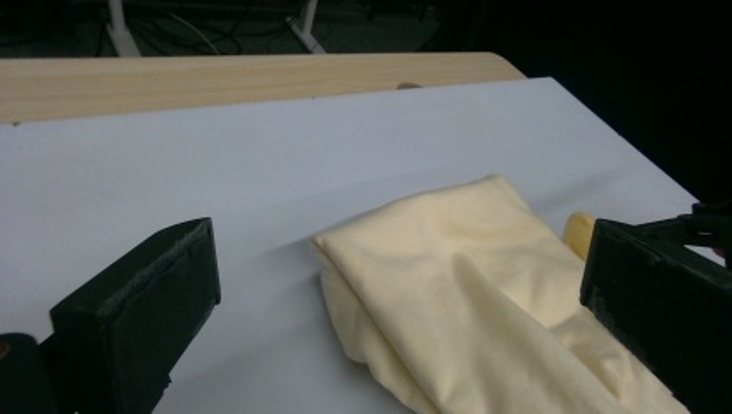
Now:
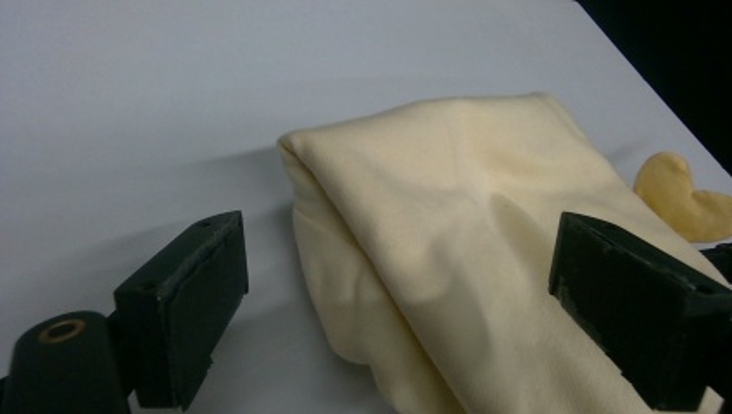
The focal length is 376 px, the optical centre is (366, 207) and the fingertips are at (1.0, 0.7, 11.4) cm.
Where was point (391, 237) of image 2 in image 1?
[372, 288]
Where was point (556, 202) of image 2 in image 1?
[503, 254]
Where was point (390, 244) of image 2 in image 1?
[372, 292]
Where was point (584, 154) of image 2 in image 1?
[523, 218]
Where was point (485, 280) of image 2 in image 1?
[440, 311]
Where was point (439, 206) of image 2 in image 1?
[406, 267]
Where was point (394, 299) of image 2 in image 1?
[376, 323]
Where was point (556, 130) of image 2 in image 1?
[500, 203]
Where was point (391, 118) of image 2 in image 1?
[374, 216]
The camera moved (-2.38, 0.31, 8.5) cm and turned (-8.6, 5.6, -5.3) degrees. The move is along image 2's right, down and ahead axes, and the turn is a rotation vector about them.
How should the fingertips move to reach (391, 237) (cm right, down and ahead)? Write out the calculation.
Match in image 1: (372, 288)
Lens distortion: small
Corrected for the turn = (372, 288) rotated by (8.6, -5.6, 5.3) degrees = (331, 229)
Parallax in x = 331 − 391 = -60 px
Pixels from centre = 331 − 366 = -35 px
Depth = (focal length × move right − pixels from centre × move ahead) / parallax = (376 × (-2.38) − (-35) × 8.5) / (-60) = (-894.88 − (-297.5)) / (-60) = -597.38 / (-60) = 10.0 cm
Right of the camera = (x − centre x) × depth / focal length = (391 − 366) × 10.0 / 376 = 0.7 cm
Down from the camera = (y − centre y) × depth / focal length = (237 − 207) × 10.0 / 376 = 0.8 cm
From the fingertips = (right, down, depth) − fingertips = (0.7, 0.8, 10.0) − (1.0, 0.7, 11.4) = (-0.3, 0.1, -1.4) cm
If I closed now, would that point be between the fingertips? yes
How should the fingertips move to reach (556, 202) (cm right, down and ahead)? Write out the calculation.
Match in image 1: (503, 254)
Lens distortion: small
Corrected for the turn = (503, 254) rotated by (8.6, -5.6, 5.3) degrees = (459, 207)
Parallax in x = 459 − 556 = -97 px
Pixels from centre = 459 − 366 = 93 px
Depth = (focal length × move right − pixels from centre × move ahead) / parallax = (376 × (-2.38) − 93 × 8.5) / (-97) = (-894.88 − 790.5) / (-97) = -1685.38 / (-97) = 17.4 cm
Right of the camera = (x − centre x) × depth / focal length = (556 − 366) × 17.4 / 376 = 8.8 cm
Down from the camera = (y − centre y) × depth / focal length = (202 − 207) × 17.4 / 376 = -0.2 cm
From the fingertips = (right, down, depth) − fingertips = (8.8, -0.2, 17.4) − (1.0, 0.7, 11.4) = (7.8, -0.9, 6.0) cm
If I closed now, would that point be between the fingertips? no
